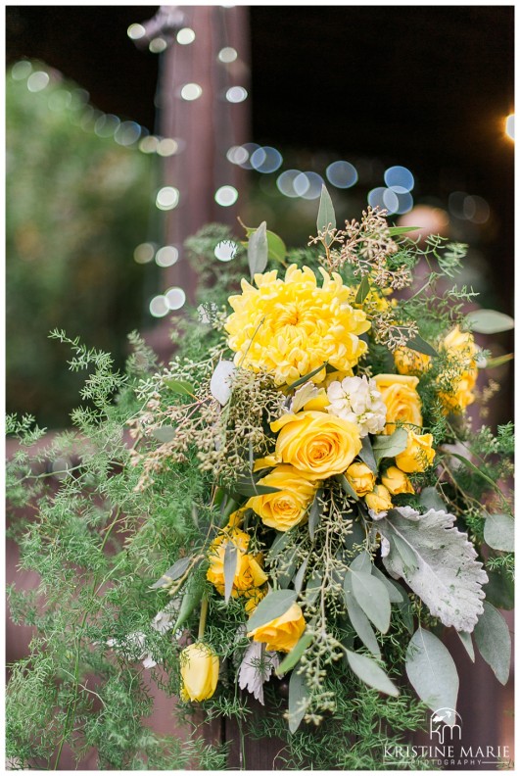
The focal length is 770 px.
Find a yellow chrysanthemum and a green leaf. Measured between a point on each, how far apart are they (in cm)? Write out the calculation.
Yellow chrysanthemum: at (296, 325), depth ≈ 64.3 cm
Green leaf: at (432, 670), depth ≈ 62.4 cm
Offset in the image plane ≈ 30.3 cm
Depth offset = 64.3 - 62.4 = 1.9 cm
Distance = √(offset in the image plane² + depth offset²) = √(30.3² + 1.9²) = 30.4 cm
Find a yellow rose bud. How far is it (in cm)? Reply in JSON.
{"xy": [316, 443], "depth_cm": 62.7}
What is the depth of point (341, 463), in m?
0.62
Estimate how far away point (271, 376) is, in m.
0.64
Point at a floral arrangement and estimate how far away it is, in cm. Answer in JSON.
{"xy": [311, 494], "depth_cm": 64.4}
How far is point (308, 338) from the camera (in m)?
0.63
